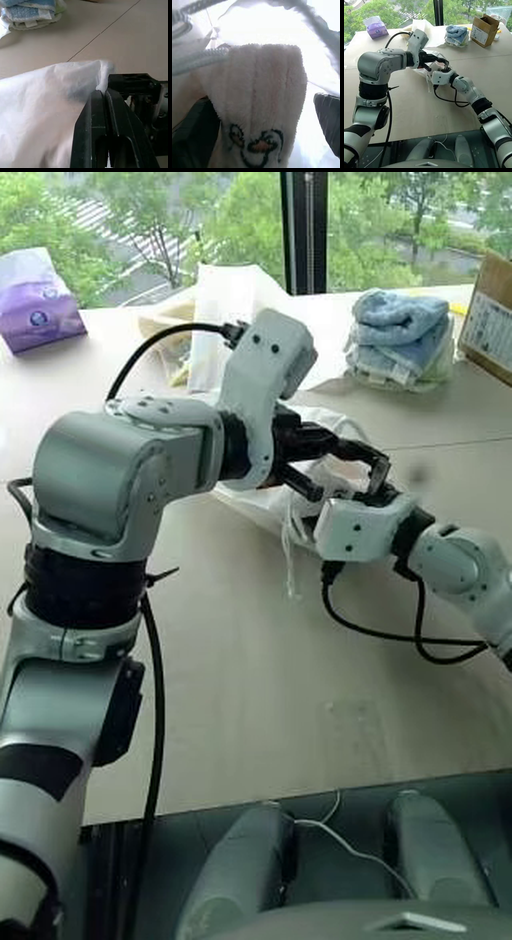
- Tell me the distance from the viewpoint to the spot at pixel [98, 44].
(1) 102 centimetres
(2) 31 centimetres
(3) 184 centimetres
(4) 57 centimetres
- 2
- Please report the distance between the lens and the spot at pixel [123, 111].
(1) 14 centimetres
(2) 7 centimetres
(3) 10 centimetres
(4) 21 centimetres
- 2
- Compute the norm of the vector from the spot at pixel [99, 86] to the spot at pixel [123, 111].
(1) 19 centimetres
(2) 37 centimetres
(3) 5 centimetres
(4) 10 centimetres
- 3
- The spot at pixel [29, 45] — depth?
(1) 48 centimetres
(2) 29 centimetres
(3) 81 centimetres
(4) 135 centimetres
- 2
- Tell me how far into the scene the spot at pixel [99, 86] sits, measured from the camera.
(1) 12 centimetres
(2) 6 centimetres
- 1
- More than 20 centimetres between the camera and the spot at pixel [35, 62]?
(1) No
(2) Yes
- 2
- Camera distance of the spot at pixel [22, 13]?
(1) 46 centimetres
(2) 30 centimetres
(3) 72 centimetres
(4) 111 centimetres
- 2
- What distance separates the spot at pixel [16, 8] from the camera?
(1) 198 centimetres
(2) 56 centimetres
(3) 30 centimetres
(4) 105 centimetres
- 3
